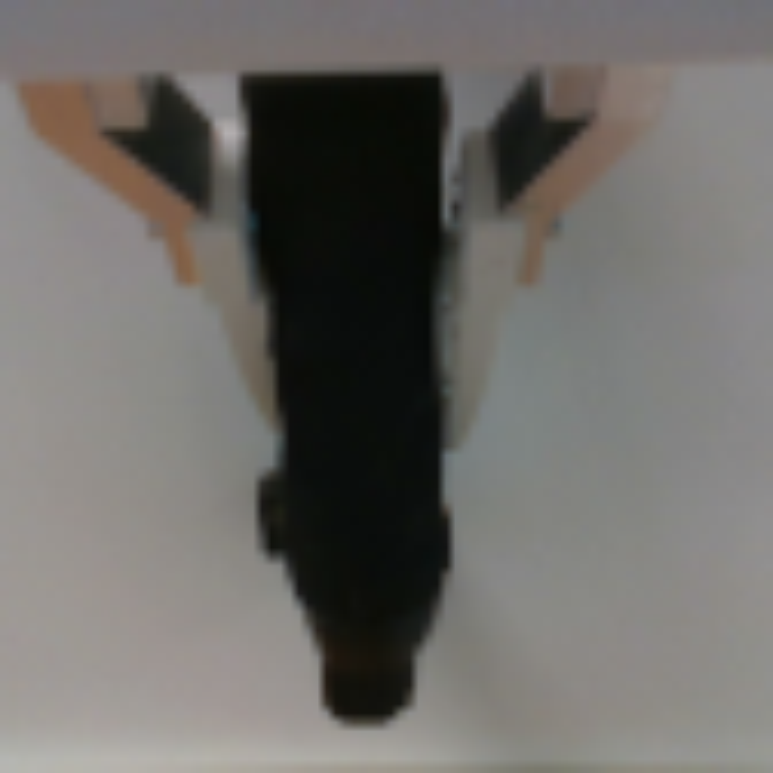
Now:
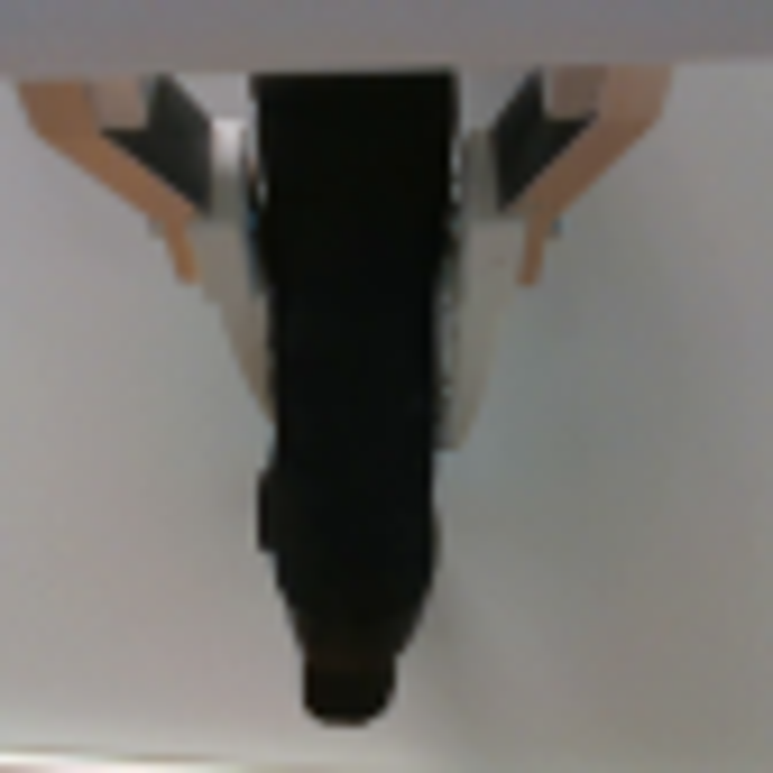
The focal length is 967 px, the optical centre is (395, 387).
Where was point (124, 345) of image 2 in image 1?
out of view
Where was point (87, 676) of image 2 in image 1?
out of view
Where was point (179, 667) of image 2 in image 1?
out of view
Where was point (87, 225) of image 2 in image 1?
out of view
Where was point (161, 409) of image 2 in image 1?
out of view
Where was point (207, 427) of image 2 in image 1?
out of view
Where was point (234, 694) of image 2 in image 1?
out of view
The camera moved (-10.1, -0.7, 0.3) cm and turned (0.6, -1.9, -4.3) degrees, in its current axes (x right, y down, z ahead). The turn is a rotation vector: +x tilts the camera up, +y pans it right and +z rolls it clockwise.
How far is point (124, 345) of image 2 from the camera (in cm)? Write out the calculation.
Same point in image 1: out of view, so can't triangulate
Depth by eye ≈ 42.2 cm
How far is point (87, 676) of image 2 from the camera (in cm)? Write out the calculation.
Same point in image 1: out of view, so can't triangulate
Depth by eye ≈ 44.5 cm
